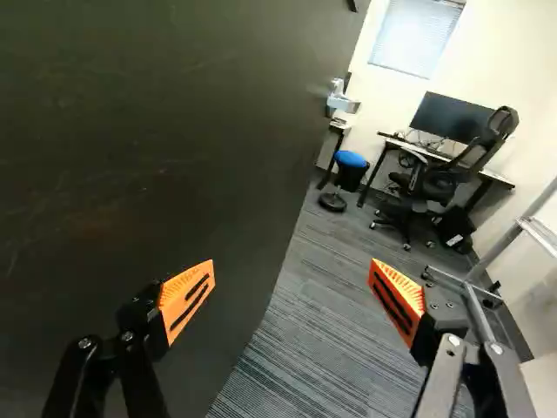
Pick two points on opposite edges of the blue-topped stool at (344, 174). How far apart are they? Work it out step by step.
Real size ≈ 61.5 cm
Edges: (327, 209), (355, 153)
Size in the image = √((355 − 327)² + (209 − 153)²) = 63 px
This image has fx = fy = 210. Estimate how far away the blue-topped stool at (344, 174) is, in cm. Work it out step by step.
Distance = focal length × real size ÷ size in the image = 210 × 61.5 ÷ 63 = 205.0 cm
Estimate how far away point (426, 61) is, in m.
2.082
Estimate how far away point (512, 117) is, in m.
1.354
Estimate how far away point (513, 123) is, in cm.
137.4
